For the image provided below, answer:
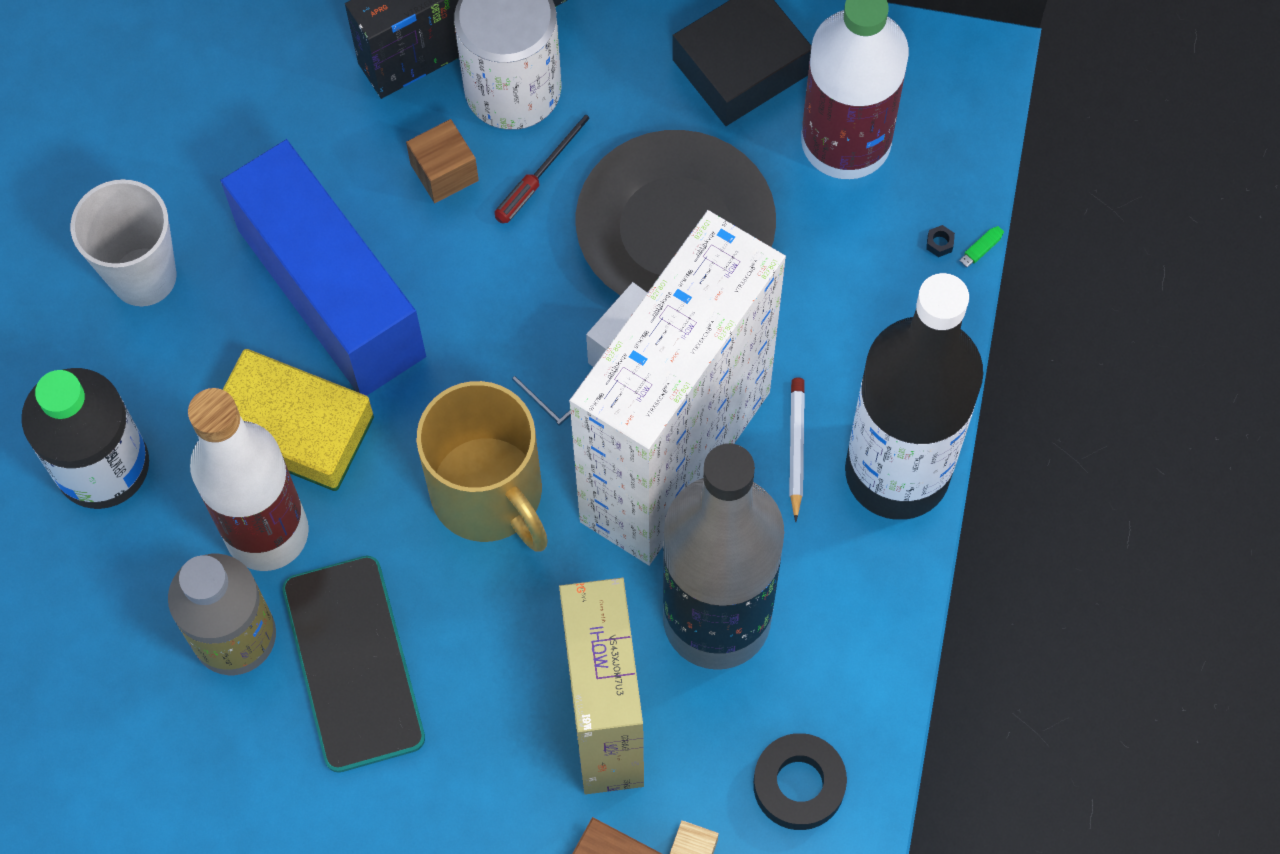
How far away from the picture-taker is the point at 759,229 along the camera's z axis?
1.82m

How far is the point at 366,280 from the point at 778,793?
0.46 m

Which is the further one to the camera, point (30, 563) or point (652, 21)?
point (652, 21)

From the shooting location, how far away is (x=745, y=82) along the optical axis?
1.84 metres

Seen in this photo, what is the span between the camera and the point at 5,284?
1.82 m

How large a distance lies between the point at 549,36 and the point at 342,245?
21.4 cm

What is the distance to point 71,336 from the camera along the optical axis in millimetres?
1807

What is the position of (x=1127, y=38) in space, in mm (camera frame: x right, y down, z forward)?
(526, -419, 2655)

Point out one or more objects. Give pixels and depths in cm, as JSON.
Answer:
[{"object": "box", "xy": [603, 685], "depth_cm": 153.1}]

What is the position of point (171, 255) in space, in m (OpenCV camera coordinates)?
(-0.339, -0.124, 1.781)

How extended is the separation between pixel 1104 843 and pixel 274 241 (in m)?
1.06

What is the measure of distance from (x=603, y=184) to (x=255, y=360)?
0.29 m

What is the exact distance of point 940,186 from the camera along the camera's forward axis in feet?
6.06

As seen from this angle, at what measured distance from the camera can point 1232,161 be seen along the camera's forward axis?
2601 millimetres

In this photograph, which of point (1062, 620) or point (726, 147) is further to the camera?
point (1062, 620)

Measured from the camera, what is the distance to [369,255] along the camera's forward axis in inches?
68.33

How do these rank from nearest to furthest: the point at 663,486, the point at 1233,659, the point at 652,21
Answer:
the point at 663,486, the point at 652,21, the point at 1233,659

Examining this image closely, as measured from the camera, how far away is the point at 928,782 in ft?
7.74
